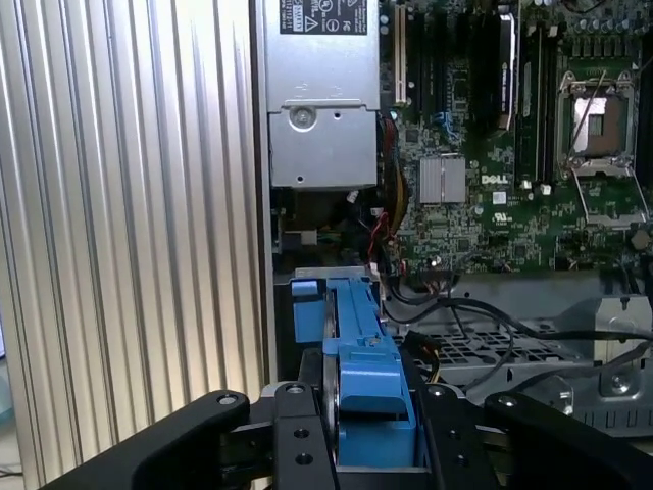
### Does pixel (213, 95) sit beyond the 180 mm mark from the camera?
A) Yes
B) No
A

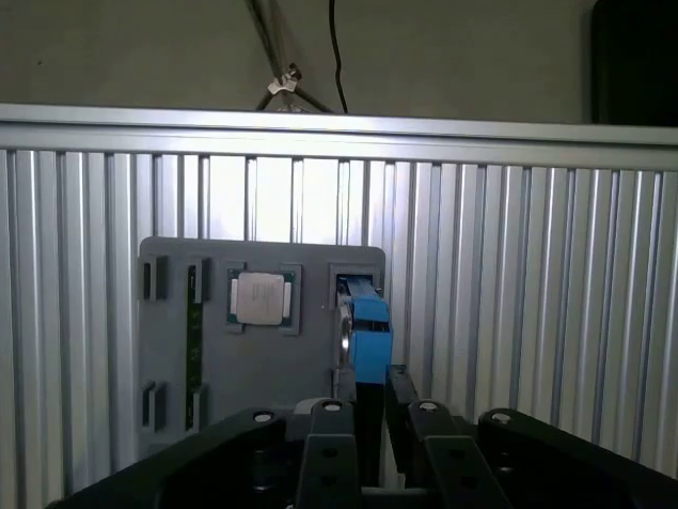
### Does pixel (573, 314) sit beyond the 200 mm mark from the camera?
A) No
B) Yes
B

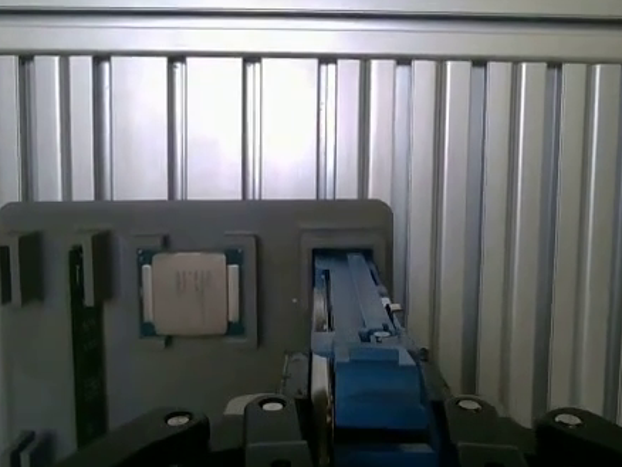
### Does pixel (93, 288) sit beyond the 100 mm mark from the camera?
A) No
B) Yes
B

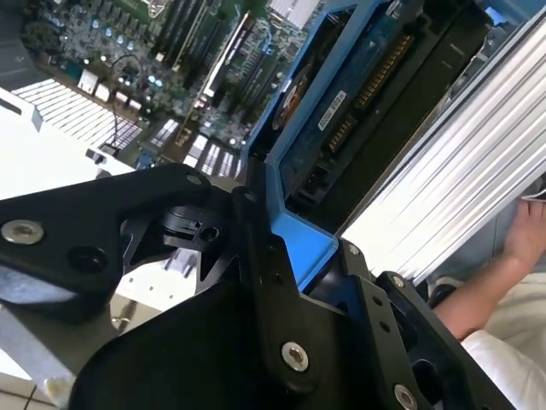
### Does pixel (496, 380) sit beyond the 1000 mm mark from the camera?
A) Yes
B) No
B

